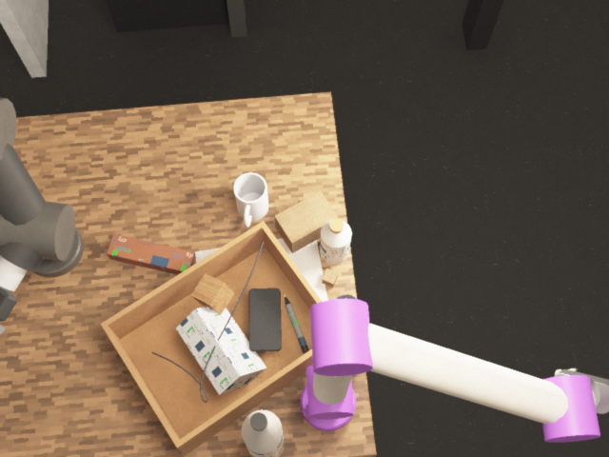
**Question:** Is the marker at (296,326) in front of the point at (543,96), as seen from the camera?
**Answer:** yes

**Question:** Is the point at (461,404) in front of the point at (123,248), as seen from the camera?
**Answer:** no

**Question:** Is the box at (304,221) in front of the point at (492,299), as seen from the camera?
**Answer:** yes

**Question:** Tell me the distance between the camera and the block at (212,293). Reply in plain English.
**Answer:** The depth of the block at (212,293) is 1.67 metres.

